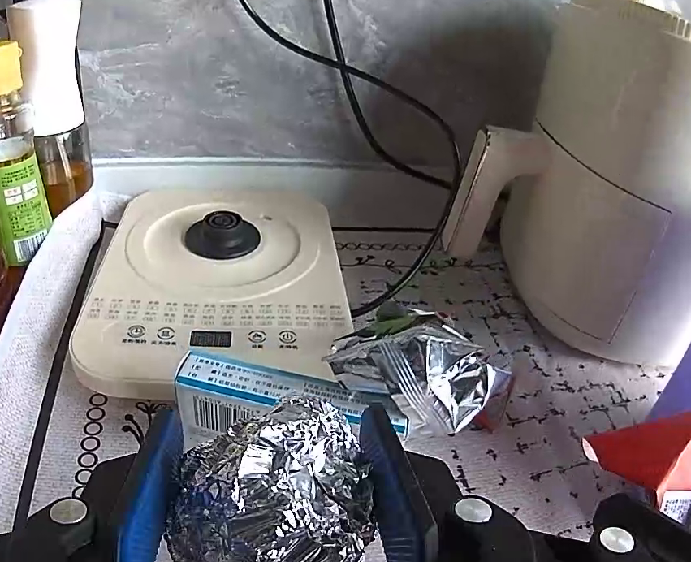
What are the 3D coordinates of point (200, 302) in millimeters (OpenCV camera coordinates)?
(-91, 13, 306)

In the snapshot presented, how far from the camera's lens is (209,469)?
8.8 cm

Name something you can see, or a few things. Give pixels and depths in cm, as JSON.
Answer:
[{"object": "cream hob", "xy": [210, 276], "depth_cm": 32.9}, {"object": "crumpled silver foil ball", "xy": [276, 512], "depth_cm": 8.2}, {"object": "white air fryer", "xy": [650, 177], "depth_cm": 27.2}, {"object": "carton", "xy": [654, 450], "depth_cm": 13.1}]

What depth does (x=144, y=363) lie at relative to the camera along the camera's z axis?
255 mm

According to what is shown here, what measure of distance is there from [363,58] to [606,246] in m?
0.25

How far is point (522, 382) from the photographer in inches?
12.91

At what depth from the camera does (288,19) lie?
1.209ft

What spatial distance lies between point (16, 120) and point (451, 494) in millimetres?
326

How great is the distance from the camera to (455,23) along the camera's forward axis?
396 mm

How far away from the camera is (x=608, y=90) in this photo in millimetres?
279

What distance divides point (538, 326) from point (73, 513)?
37.5 cm

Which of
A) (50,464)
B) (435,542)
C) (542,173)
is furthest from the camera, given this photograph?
(542,173)

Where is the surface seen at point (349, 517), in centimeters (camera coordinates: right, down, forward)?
(0.2, 4.7, 9.2)

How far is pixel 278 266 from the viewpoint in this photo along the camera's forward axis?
1.145ft

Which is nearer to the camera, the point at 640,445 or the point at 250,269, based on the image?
the point at 640,445

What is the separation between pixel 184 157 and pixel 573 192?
0.33 metres

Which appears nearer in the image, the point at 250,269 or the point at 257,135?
the point at 250,269

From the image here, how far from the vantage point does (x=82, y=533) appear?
66 millimetres
